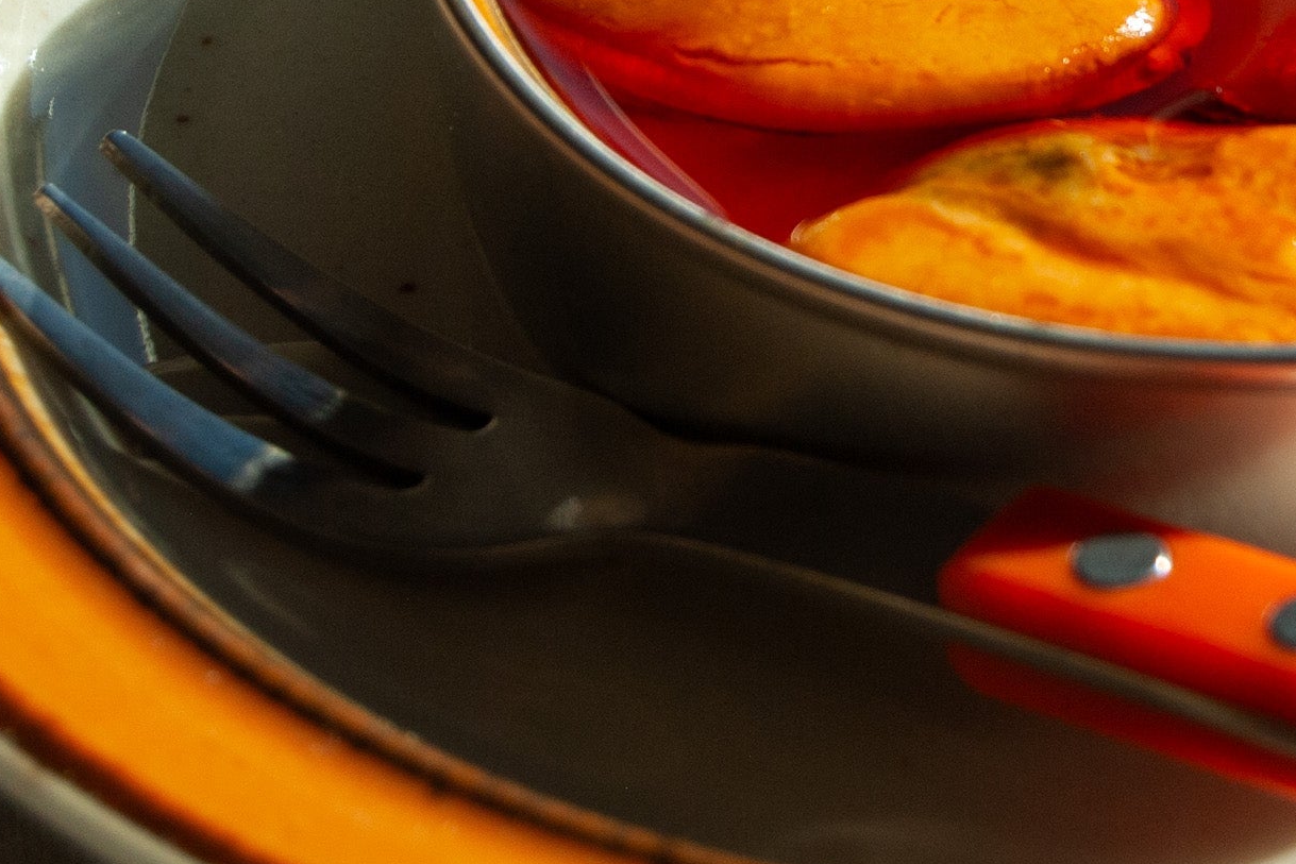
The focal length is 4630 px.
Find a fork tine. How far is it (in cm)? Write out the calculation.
Pixel: (255, 357)
Edges: (44, 207), (424, 473)
Apparent size = √((424 - 44)² + (473 - 207)²) = 464 px
Actual size ≈ 2.7 cm
Depth = focal length · actual size / apparent size = 4630 · 2.7 / 464 = 26.9 cm
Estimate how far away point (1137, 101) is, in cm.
27.0
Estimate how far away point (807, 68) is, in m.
0.271
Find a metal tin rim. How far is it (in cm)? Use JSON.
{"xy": [1185, 350], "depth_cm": 23.9}
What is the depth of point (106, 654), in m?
0.241
